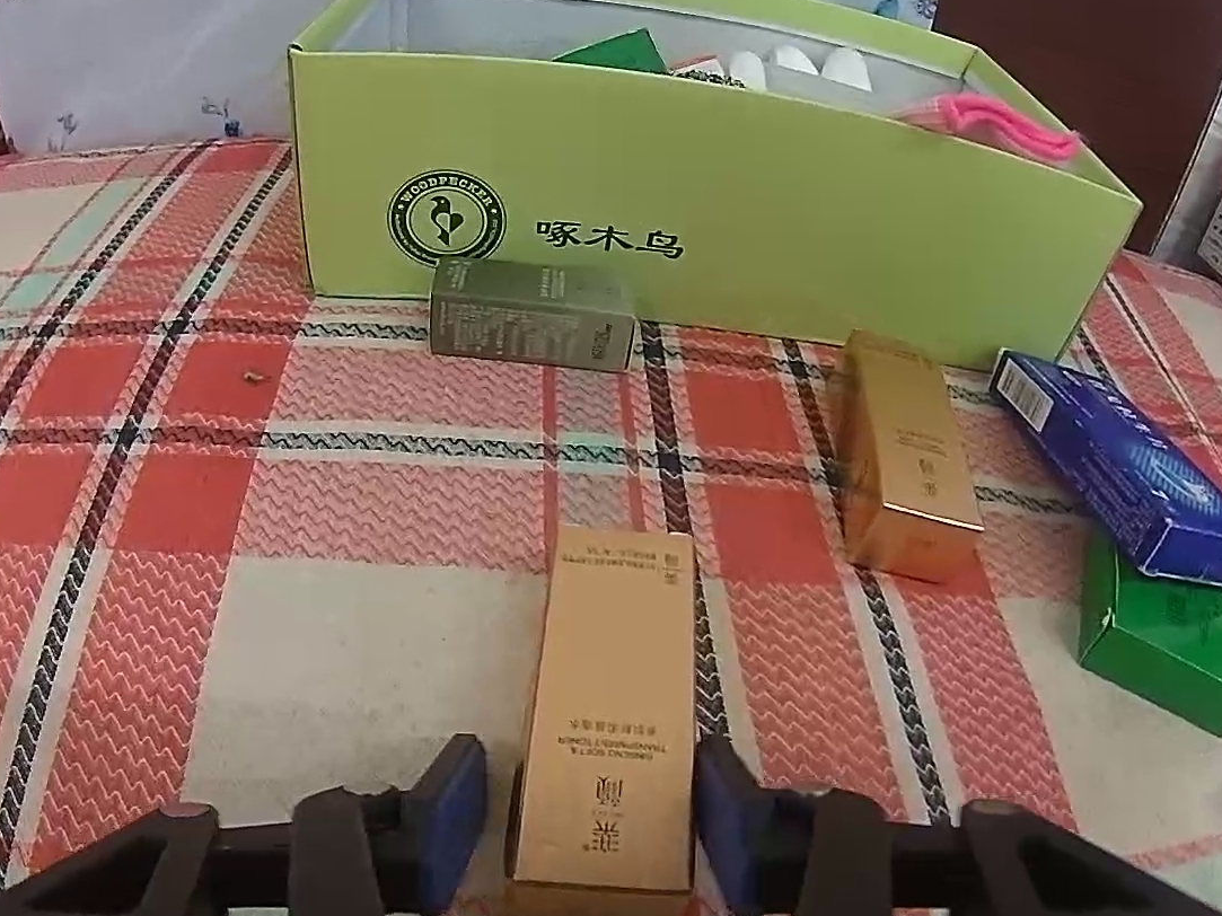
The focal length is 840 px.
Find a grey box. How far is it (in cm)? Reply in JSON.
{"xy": [491, 308], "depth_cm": 23.5}
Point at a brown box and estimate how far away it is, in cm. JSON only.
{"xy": [598, 822], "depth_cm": 12.8}
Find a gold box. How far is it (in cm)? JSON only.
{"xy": [905, 482], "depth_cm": 20.4}
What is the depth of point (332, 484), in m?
0.21
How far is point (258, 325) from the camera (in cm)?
24.5
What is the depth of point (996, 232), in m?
0.24
